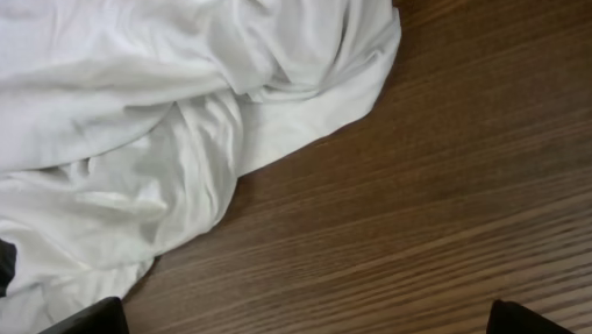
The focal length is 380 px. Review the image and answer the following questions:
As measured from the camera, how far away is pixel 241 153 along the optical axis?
0.780 ft

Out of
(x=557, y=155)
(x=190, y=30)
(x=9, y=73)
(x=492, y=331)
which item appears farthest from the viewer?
(x=9, y=73)

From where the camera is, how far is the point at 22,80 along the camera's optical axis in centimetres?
26.7

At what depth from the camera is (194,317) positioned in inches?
9.84

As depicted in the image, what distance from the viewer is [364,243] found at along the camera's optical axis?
0.225m

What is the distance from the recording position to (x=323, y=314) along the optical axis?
23.2 centimetres

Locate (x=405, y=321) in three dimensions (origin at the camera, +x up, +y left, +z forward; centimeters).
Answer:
(-9.4, -6.6, 22.2)

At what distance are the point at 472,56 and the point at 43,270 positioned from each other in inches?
12.36

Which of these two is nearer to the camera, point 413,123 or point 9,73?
point 413,123

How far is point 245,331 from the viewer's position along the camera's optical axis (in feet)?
0.797

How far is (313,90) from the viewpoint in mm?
227

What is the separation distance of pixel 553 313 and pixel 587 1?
173 mm

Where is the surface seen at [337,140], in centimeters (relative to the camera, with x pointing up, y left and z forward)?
(1.6, -2.5, 22.5)

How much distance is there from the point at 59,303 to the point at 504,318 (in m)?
0.291

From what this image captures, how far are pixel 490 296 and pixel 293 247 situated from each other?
0.119 m

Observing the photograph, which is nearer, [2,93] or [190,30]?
[190,30]

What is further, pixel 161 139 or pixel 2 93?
pixel 2 93

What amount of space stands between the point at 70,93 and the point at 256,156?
136 millimetres

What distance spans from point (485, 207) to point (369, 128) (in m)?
0.081

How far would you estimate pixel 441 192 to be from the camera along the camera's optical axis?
21.4cm

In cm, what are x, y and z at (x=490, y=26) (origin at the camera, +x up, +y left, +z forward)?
(7.8, -10.8, 20.5)

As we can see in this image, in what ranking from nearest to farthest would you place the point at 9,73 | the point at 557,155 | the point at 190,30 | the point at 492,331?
the point at 492,331, the point at 557,155, the point at 190,30, the point at 9,73

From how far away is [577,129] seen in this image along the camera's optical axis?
19.8 cm
